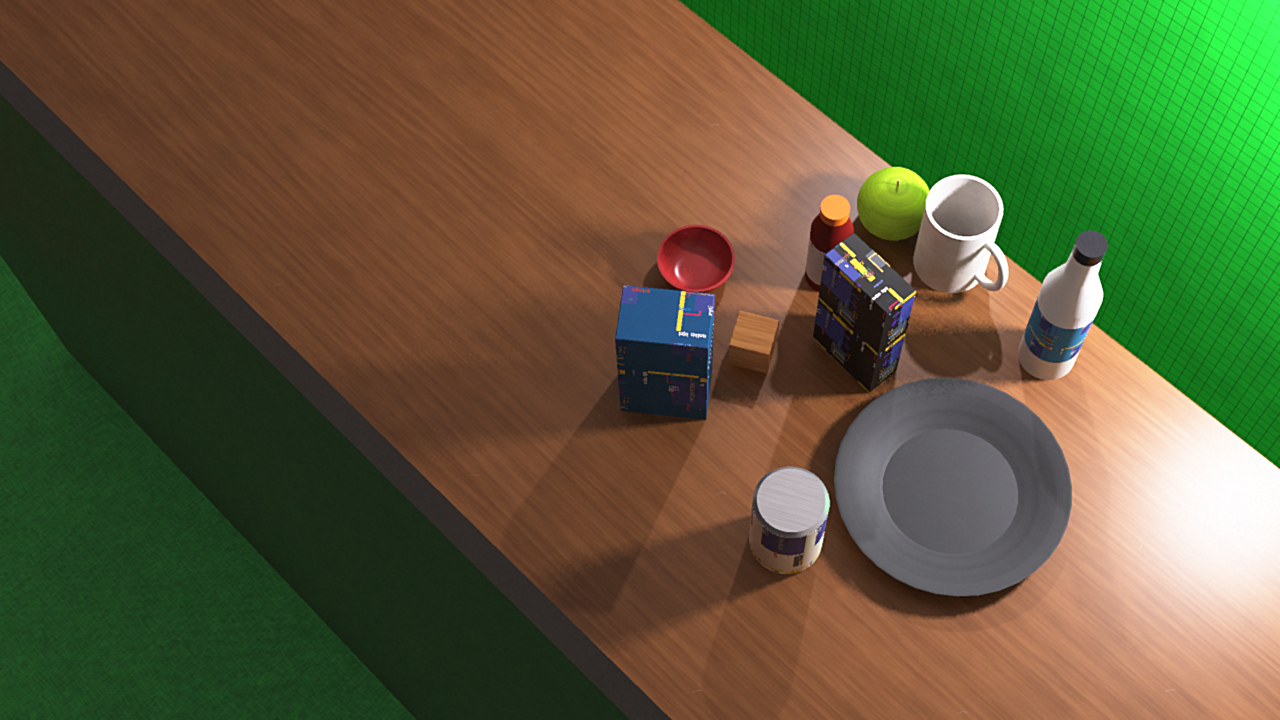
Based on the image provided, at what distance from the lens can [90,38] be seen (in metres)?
2.052

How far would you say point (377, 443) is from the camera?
4.102ft

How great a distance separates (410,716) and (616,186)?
0.948 metres

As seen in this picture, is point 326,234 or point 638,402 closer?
point 638,402

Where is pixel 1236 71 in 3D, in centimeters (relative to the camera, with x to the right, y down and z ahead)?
(66.0, -31.9, 188.6)

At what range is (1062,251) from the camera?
7.843ft

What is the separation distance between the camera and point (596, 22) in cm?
204.5

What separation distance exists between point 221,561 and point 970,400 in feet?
4.262

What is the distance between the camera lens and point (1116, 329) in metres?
2.421

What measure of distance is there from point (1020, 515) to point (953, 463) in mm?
86

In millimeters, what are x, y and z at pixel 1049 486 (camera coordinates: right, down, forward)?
(419, 129, 1743)

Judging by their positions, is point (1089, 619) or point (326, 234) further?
point (326, 234)

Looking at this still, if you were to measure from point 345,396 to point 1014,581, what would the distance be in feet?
2.372

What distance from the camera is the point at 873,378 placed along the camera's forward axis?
5.849 feet

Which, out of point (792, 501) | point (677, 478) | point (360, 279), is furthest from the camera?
point (360, 279)

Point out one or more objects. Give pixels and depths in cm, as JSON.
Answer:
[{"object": "can", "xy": [788, 520], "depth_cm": 163.1}, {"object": "bottle", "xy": [826, 235], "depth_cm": 177.3}]

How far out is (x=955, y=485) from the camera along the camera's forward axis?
5.766ft

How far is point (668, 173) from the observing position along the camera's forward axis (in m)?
1.945
